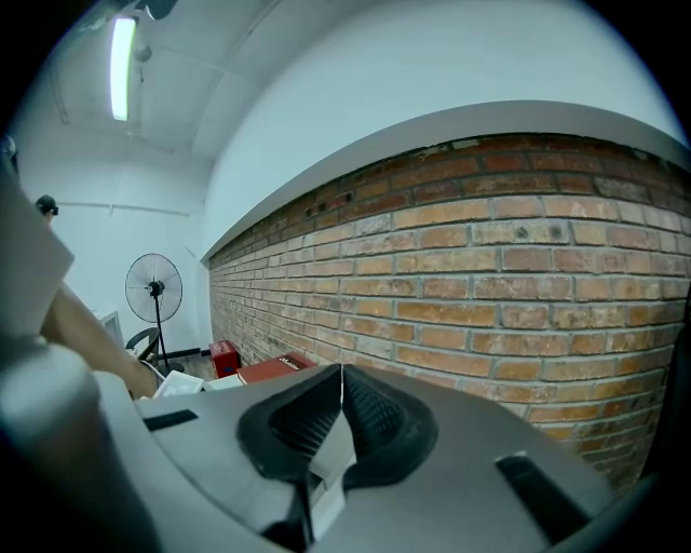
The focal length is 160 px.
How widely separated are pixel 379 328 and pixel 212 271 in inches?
89.44

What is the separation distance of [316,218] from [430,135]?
1.440 feet

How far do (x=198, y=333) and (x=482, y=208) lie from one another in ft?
9.671

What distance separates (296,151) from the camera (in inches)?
17.56

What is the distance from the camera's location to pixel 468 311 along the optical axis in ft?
0.980

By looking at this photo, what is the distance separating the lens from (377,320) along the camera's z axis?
430mm

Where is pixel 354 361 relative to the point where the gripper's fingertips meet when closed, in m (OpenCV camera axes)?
(0.033, 0.202, 0.362)

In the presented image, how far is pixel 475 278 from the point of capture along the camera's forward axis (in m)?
0.292

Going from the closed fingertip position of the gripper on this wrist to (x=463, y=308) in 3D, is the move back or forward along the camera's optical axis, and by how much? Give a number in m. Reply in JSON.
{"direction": "forward", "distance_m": 0.198}

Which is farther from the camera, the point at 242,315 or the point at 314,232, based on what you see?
the point at 242,315

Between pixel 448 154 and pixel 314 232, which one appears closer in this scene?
pixel 448 154

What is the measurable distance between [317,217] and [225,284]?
4.277ft

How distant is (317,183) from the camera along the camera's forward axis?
49.0 centimetres

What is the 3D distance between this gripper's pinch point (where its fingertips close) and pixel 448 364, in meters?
0.352

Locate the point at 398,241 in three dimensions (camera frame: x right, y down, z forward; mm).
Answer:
(134, -94, 399)

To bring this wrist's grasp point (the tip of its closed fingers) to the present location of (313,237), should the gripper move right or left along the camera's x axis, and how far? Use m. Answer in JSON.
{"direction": "left", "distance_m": 0.114}

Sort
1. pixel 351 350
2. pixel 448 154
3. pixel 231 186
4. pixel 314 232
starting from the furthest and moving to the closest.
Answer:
pixel 231 186 → pixel 314 232 → pixel 351 350 → pixel 448 154

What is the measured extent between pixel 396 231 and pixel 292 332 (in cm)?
56.4

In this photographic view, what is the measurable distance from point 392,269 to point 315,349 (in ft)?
1.318

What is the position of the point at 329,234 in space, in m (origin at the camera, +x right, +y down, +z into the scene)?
(-0.055, -0.147, 0.541)

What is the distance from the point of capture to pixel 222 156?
142.9 centimetres

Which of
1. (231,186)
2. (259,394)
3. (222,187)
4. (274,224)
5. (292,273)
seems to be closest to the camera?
(259,394)

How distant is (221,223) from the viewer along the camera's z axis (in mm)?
988

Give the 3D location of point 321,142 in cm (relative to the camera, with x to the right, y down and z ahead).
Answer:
(-7.0, -38.1, 37.6)

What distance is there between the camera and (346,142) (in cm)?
32.5

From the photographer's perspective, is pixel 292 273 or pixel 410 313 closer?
pixel 410 313

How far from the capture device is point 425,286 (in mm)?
357
